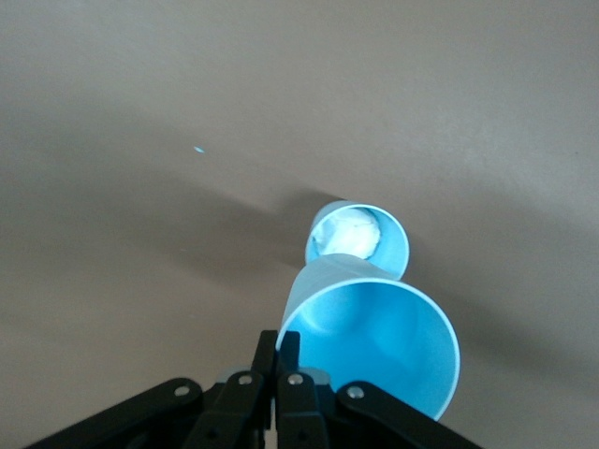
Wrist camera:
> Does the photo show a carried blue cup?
Yes.
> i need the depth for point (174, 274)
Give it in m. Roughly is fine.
Roughly 0.35 m.
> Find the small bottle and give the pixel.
I don't see any small bottle in this image.
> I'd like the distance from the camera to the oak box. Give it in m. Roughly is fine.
No oak box in view, so I can't say.
